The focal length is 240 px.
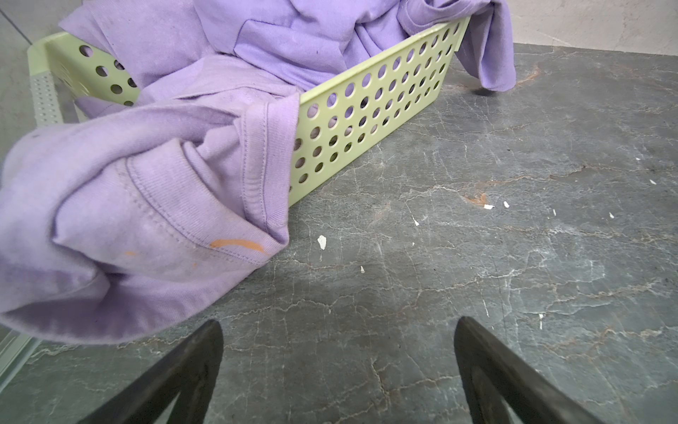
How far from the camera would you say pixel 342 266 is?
0.161 metres

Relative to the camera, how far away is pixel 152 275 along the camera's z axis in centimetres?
11.7

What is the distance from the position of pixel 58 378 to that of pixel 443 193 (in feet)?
0.872

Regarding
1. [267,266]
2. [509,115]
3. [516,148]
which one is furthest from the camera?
[509,115]

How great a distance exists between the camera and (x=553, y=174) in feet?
0.648

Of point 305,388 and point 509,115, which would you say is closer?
point 305,388

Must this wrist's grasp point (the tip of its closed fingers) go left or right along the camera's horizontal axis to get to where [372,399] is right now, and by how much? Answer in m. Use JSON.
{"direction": "right", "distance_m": 0.018}

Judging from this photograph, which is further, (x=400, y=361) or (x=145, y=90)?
(x=145, y=90)

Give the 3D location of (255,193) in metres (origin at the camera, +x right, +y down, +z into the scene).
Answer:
(-0.044, -0.004, 0.127)

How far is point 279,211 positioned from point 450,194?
0.442 ft

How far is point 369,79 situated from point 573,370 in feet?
0.635

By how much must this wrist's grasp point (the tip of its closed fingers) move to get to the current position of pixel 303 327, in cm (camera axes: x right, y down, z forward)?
(-2.0, 1.9, 4.8)

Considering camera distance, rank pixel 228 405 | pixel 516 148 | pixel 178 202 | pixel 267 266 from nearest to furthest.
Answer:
pixel 178 202 → pixel 228 405 → pixel 267 266 → pixel 516 148

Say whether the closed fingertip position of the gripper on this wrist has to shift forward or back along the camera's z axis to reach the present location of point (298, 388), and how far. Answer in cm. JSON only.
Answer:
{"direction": "forward", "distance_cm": 3.2}

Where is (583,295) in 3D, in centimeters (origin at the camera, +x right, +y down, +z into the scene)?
(15.1, 5.4, 14.6)

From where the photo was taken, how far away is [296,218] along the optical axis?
0.183 metres

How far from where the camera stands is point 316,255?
0.166 meters

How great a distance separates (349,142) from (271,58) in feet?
0.297

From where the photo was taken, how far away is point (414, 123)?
0.239 m

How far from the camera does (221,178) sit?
0.370 ft

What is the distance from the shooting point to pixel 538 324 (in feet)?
0.453

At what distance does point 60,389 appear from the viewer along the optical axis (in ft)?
0.424

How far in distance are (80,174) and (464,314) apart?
0.634 feet

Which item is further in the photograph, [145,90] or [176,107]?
[145,90]

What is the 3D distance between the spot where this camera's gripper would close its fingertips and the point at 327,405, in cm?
5.5

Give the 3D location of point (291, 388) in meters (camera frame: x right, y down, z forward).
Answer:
(-0.025, 0.093, 0.126)

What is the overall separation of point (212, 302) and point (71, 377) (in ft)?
0.260
